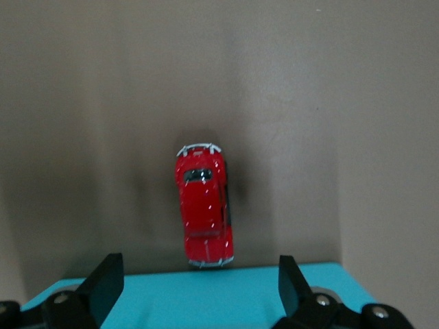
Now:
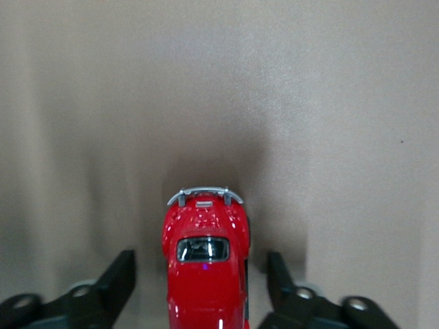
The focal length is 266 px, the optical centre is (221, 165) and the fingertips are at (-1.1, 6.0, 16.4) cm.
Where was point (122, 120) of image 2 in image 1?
[147, 108]
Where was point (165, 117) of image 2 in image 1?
[172, 105]
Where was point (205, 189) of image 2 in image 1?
[198, 145]
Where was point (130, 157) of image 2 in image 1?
[153, 131]
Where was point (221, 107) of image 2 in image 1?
[205, 96]
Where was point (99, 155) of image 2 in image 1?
[136, 131]
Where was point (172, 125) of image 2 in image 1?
[176, 110]
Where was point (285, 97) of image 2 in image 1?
[244, 86]
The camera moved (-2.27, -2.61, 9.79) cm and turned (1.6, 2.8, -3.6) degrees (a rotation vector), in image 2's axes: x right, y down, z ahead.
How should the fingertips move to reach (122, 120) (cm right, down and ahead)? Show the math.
Same point in image 1: (147, 108)
Lens distortion: small
Corrected for the turn = (147, 108) rotated by (-1.6, -2.8, 3.6) degrees = (137, 110)
Shift in x = 137 - 122 = 15 px
Pixels from centre = 137 - 221 = -84 px
Depth = (focal length × move right - pixels from centre × move ahead) / shift = (266 × (-2.27) - (-84) × 9.79) / 15 = (-603.82 - (-822.36)) / 15 = 218.54 / 15 = 14.6 cm
Right of the camera = (x - centre x) × depth / focal length = (122 - 221) × 14.6 / 266 = -5.4 cm
Down from the camera = (y - centre y) × depth / focal length = (120 - 165) × 14.6 / 266 = -2.5 cm
Offset = (right, down, depth) - fingertips = (-5.4, -2.5, 14.6) - (-1.1, 6.0, 16.4) = (-4.3, -8.5, -1.8) cm
If I closed now, would that point be between the fingertips? no
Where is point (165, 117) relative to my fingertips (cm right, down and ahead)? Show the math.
Same point in image 1: (172, 105)
Lens distortion: small
Corrected for the turn = (172, 105) rotated by (-1.6, -2.8, 3.6) degrees = (162, 109)
Shift in y = 109 - 117 = -8 px, too small to triangulate
Depth by eye ≈ 14.7 cm
Right of the camera = (x - centre x) × depth / focal length = (165 - 221) × 14.7 / 266 = -3.1 cm
Down from the camera = (y - centre y) × depth / focal length = (117 - 165) × 14.7 / 266 = -2.7 cm
Offset = (right, down, depth) - fingertips = (-3.1, -2.7, 14.7) - (-1.1, 6.0, 16.4) = (-2.0, -8.7, -1.7) cm
If I closed now, would that point be between the fingertips? no
